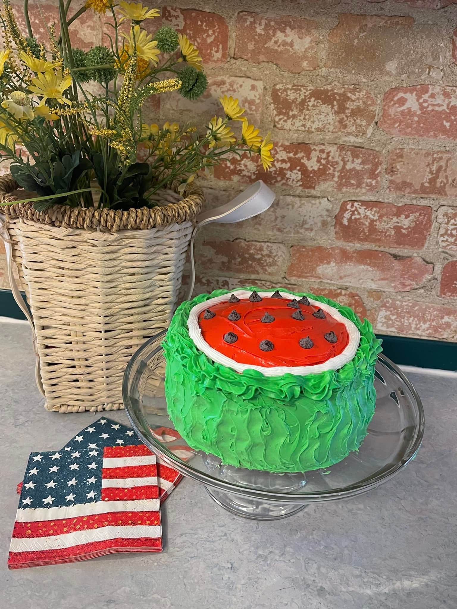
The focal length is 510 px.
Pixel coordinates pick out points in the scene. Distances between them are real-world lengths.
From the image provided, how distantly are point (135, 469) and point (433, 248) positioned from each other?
0.76 metres

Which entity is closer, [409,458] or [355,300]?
[409,458]

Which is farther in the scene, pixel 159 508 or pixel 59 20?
pixel 59 20

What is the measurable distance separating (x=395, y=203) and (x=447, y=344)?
1.20 feet

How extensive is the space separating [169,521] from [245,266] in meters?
0.59

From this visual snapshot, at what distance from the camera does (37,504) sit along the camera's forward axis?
0.79 meters

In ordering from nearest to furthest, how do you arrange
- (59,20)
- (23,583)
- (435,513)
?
(23,583) → (435,513) → (59,20)

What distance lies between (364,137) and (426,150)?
127 mm

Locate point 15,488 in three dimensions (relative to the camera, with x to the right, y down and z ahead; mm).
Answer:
(-345, 299, 828)

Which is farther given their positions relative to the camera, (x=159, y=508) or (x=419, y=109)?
(x=419, y=109)

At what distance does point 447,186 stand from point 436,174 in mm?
35

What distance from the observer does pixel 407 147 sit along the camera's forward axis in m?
1.02

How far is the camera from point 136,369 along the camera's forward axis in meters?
0.85

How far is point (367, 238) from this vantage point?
3.65ft

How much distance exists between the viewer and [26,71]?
0.76 m

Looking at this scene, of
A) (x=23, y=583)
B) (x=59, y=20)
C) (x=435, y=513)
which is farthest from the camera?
(x=59, y=20)

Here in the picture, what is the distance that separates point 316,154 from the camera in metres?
1.05

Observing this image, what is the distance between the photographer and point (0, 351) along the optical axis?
3.86 feet

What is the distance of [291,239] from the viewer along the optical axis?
1.14 metres

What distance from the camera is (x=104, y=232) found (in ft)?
2.66

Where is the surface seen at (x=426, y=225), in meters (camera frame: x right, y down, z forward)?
(0.42, -0.17, 1.08)

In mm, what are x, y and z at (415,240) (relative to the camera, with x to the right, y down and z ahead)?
(403, -139, 1099)

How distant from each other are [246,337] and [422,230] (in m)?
0.58
